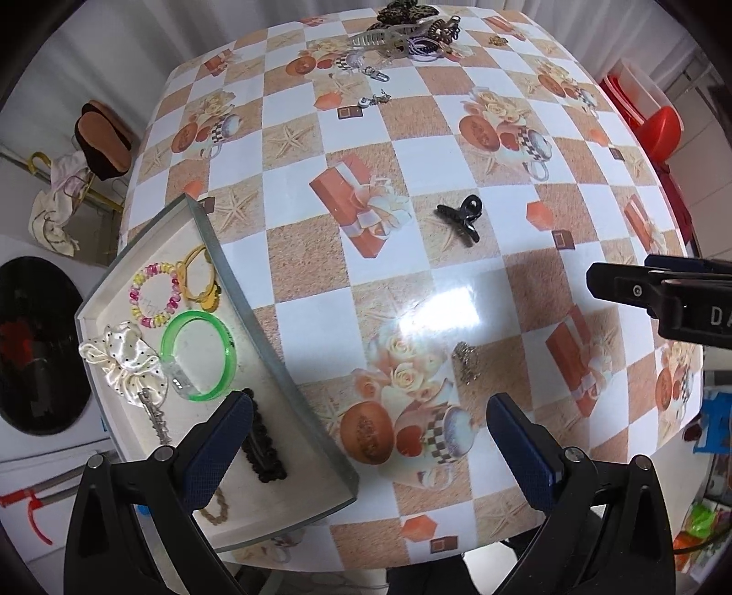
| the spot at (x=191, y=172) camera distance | 243mm |
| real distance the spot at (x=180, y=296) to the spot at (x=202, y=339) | 49mm |
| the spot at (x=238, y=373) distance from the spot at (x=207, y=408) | 48mm |
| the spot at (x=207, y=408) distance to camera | 207mm |
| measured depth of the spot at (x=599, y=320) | 205mm |
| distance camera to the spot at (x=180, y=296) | 219mm |
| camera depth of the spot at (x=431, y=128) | 235mm |
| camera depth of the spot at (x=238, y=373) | 211mm |
